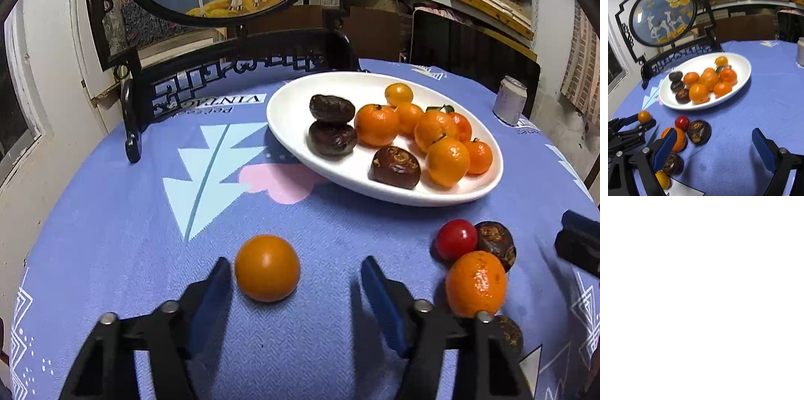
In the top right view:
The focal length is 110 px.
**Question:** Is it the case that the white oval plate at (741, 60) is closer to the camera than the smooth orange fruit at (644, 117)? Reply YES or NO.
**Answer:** NO

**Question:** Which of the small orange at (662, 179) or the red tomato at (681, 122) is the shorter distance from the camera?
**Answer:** the small orange

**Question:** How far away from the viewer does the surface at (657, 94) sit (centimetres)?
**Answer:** 34 cm

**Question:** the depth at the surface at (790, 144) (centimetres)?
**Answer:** 11 cm

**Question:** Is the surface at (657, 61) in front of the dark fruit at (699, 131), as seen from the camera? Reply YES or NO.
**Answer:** NO

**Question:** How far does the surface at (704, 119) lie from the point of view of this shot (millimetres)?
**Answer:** 202 mm

